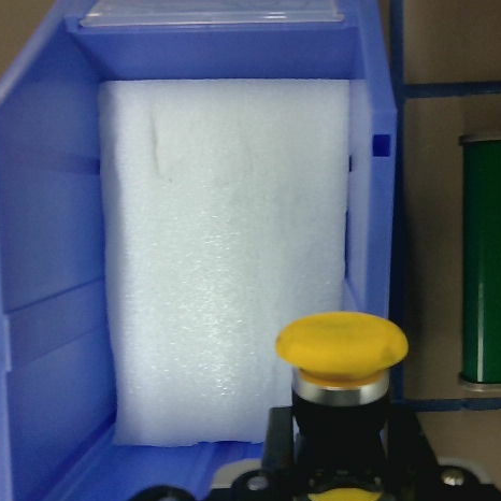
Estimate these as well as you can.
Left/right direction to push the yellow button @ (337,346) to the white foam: left.
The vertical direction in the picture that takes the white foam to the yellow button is down.
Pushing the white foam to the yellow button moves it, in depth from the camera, closer
